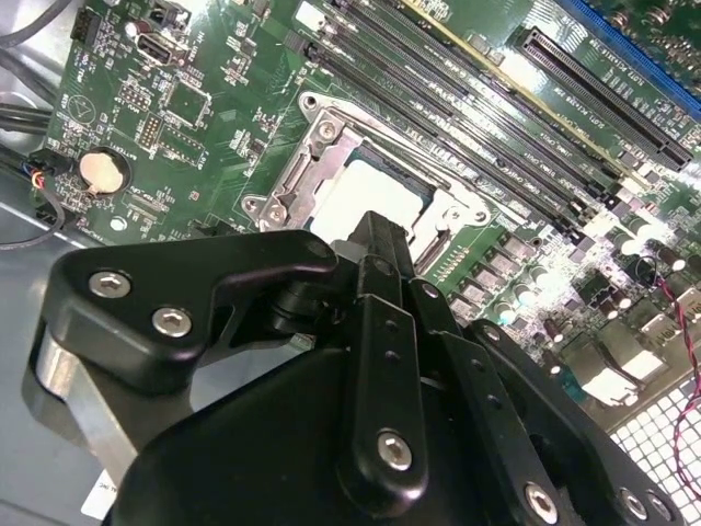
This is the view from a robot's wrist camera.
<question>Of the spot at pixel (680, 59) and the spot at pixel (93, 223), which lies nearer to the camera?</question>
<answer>The spot at pixel (680, 59)</answer>
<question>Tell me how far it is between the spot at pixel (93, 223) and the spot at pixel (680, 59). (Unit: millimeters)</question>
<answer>260 millimeters</answer>
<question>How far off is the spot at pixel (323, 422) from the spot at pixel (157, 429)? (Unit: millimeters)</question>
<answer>26 millimeters</answer>
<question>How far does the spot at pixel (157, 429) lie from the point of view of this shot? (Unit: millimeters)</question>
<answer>65 millimeters</answer>
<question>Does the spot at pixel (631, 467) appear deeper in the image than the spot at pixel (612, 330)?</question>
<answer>No</answer>
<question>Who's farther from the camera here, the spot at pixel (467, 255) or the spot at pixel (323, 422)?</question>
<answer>The spot at pixel (467, 255)</answer>
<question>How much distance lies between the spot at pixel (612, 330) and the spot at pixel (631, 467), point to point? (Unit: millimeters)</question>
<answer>164 millimeters</answer>
